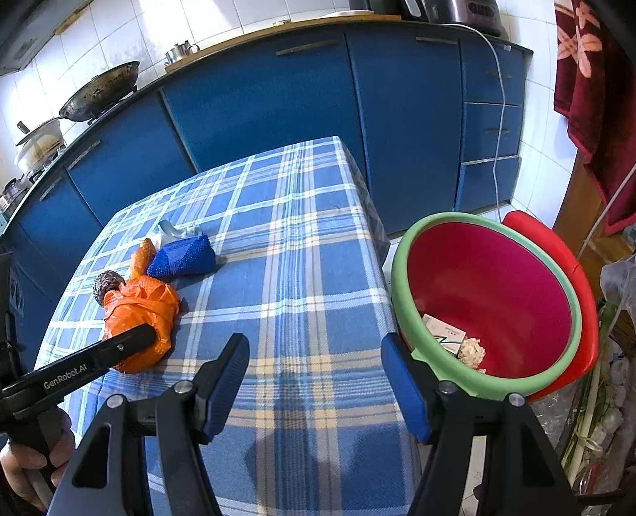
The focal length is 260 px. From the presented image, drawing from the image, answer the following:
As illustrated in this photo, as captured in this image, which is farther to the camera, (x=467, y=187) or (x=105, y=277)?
(x=467, y=187)

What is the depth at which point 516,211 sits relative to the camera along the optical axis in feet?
1.01

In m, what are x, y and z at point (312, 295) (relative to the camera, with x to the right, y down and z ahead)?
(-0.004, 0.028, 0.192)

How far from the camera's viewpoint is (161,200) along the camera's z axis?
16.38 inches

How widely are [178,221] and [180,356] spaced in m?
0.22

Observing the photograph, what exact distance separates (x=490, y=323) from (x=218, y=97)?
0.74m

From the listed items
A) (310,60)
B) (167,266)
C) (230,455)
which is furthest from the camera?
(310,60)

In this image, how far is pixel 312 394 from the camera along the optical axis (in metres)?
0.14

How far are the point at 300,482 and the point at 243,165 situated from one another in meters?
0.43

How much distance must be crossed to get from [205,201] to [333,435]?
0.34m

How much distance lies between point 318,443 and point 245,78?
0.66 meters

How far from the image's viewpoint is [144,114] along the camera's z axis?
44.5cm

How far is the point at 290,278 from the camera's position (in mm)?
209

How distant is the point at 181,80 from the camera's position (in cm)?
42.3

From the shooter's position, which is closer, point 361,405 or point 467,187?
point 361,405

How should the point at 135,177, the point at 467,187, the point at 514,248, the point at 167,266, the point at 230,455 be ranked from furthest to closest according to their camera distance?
the point at 467,187 > the point at 135,177 > the point at 514,248 > the point at 167,266 > the point at 230,455

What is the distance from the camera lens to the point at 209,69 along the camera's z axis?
428 millimetres

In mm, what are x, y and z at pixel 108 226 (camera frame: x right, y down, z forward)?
(-479, -81, 433)

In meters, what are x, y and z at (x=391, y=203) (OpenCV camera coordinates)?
(0.252, -0.191, 0.841)

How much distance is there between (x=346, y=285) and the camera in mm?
192

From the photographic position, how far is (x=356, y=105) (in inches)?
23.08

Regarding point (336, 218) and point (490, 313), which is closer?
point (336, 218)

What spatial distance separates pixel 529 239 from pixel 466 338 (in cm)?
21.0
